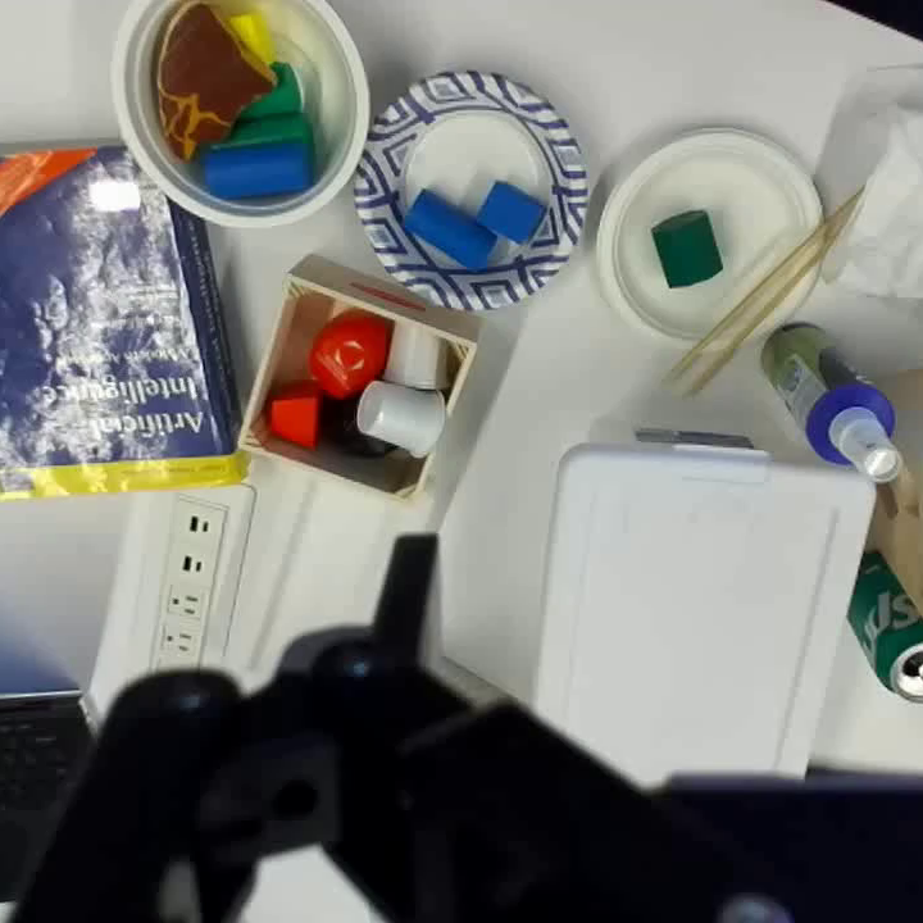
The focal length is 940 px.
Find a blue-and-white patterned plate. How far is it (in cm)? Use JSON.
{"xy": [564, 159], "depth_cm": 61.4}
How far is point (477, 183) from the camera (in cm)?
65.0
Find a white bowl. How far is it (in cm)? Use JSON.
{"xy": [131, 77], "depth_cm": 57.1}
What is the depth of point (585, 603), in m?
0.642
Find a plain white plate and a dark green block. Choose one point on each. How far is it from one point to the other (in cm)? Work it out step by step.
Plain white plate: pixel (753, 166), depth ≈ 63.4 cm
Dark green block: pixel (687, 248), depth ≈ 62.9 cm
Offset across the image ≈ 7.2 cm
Depth offset = 63.4 - 62.9 = 0.5 cm
Straight-line distance = √(offset across the image² + depth offset²) = √(7.2² + 0.5²) = 7.2 cm
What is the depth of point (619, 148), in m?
0.633
